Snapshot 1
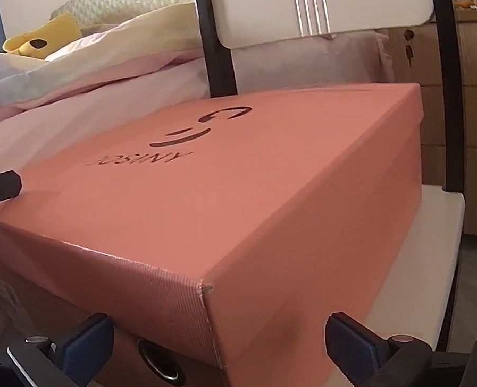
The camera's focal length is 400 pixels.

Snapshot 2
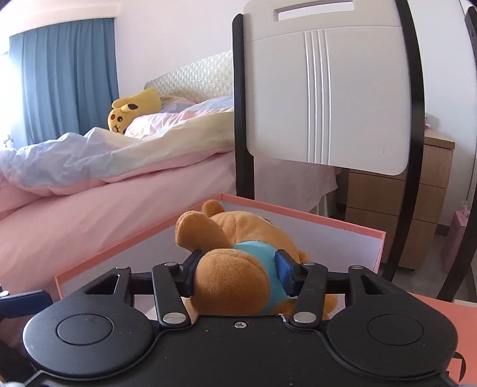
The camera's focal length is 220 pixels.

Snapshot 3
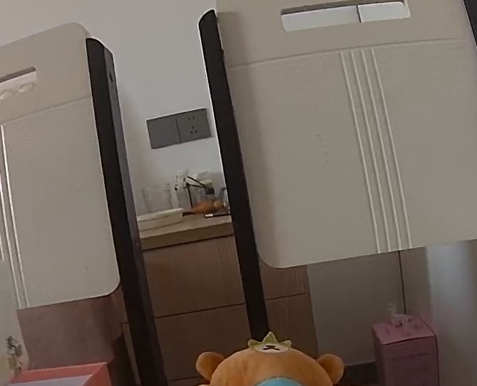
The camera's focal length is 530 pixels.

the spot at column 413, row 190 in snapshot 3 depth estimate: 55 cm
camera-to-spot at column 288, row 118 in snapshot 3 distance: 57 cm
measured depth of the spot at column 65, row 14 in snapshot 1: 149 cm
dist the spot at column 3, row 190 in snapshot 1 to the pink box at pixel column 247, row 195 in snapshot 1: 17 cm
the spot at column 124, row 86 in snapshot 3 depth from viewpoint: 145 cm
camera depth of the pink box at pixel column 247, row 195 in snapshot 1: 15 cm
